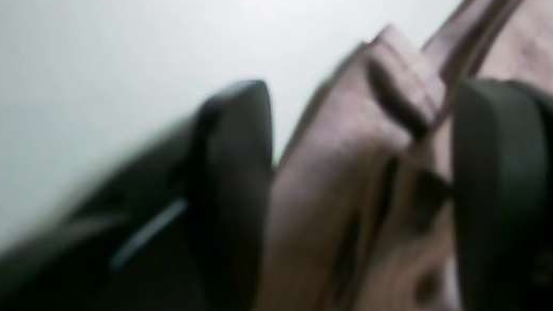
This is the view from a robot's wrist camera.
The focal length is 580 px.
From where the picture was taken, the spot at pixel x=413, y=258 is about 12.5 cm away.
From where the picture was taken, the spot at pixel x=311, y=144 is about 12.9 cm away.
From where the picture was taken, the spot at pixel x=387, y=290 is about 12.3 cm away.
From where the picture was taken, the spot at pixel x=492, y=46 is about 14.5 cm away.
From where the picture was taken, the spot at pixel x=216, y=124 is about 9.1 cm away.
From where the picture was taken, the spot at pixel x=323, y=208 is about 12.5 cm away.
